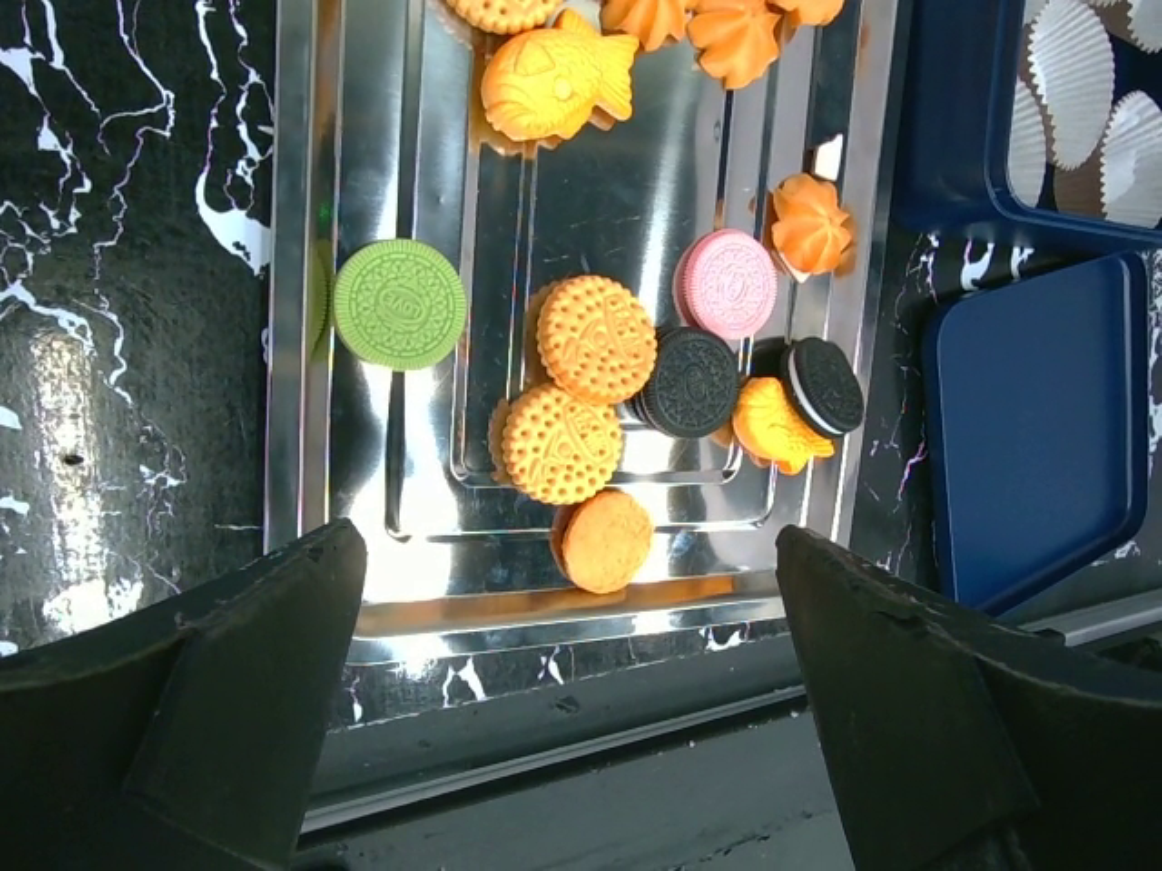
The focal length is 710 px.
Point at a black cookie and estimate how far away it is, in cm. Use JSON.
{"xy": [687, 398], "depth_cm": 28.5}
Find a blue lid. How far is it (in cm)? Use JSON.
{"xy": [1035, 363], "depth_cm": 40.1}
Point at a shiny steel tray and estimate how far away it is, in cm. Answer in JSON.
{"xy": [382, 158], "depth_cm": 23.6}
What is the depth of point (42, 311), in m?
0.204
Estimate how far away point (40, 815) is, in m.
0.061
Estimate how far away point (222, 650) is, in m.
0.088
